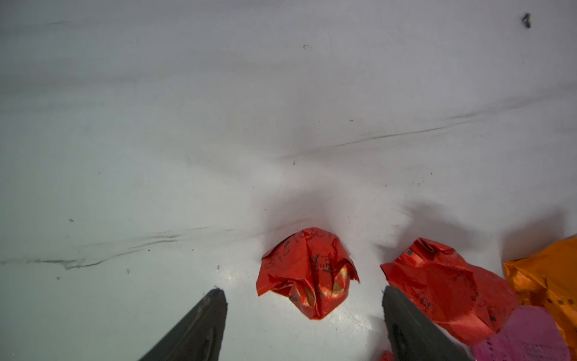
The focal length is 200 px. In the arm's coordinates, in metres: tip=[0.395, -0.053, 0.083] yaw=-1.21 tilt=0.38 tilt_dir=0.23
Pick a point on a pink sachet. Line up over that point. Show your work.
Pink sachet: pixel (527, 339)
Going straight down, the gripper lands at: (290, 260)
Offset right in the image ≈ 0.165 m
Offset up in the image ≈ -0.059 m
Image right, in the arm's axes = (cos(yaw), sin(yaw)) = (cos(-1.21), sin(-1.21)) = (0.353, -0.936)
Image up, in the arm's axes = (-sin(yaw), cos(yaw)) = (0.936, 0.353)
Move = offset right × image right + offset up × image up = 0.165 × (0.353, -0.936) + (-0.059) × (0.936, 0.353) = (0.003, -0.175) m
Goal = tip + move = (0.395, -0.053) + (0.003, -0.175) = (0.398, -0.228) m
Distance to move = √(0.003² + (-0.175)²) = 0.175 m
Lined up already (within 0.02 m)? 0.175 ≥ 0.02, so no
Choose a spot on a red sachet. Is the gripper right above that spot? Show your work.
Red sachet: pixel (307, 268)
Going straight down, the gripper lands at: (290, 260)
Offset right in the image ≈ 0.010 m
Offset up in the image ≈ -0.003 m
Image right, in the arm's axes = (cos(yaw), sin(yaw)) = (cos(-1.21), sin(-1.21)) = (0.353, -0.936)
Image up, in the arm's axes = (-sin(yaw), cos(yaw)) = (0.936, 0.353)
Move = offset right × image right + offset up × image up = 0.010 × (0.353, -0.936) + (-0.003) × (0.936, 0.353) = (0.001, -0.010) m
Goal = tip + move = (0.395, -0.053) + (0.001, -0.010) = (0.396, -0.063) m
Distance to move = √(0.001² + (-0.010)²) = 0.010 m
Lined up (within 0.02 m)? 0.010 < 0.02, so yes
